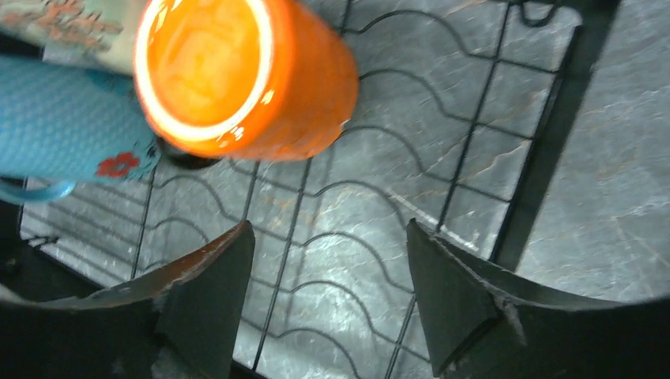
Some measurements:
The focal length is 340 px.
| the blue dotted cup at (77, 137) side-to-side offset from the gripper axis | left 15.0 cm |
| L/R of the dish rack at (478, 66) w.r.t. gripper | right |
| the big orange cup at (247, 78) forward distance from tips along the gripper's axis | 3.9 cm |
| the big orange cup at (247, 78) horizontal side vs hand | left |
